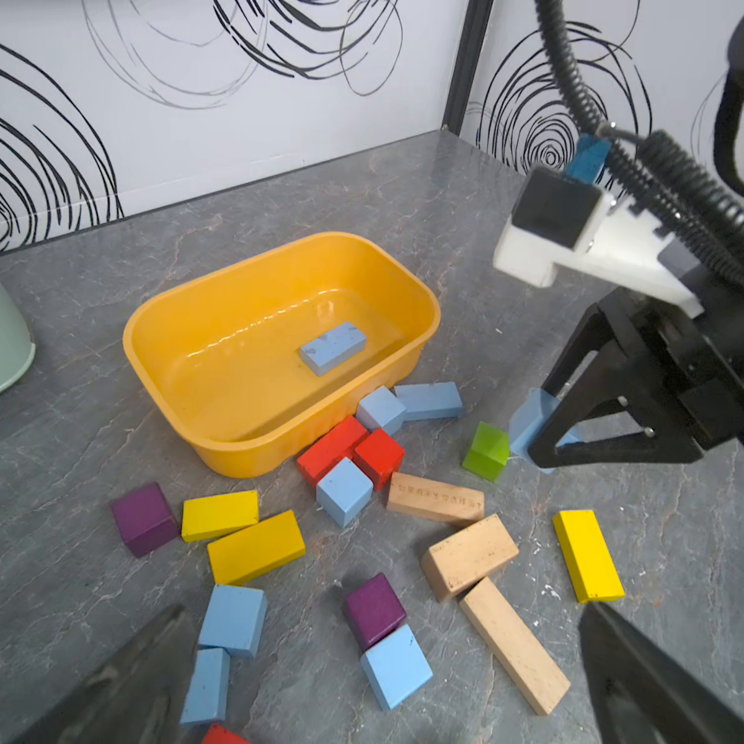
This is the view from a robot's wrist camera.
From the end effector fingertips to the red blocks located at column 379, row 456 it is 227 millimeters.
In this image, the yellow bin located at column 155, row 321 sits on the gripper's left.
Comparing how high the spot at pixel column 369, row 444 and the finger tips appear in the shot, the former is higher.
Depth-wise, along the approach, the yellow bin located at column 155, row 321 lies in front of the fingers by 258 millimeters.
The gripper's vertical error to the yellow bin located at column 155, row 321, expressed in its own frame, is 28 millimeters down.
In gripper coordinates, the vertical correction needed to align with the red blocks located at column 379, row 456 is 110 millimeters down.
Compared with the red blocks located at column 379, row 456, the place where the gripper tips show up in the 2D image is lower.
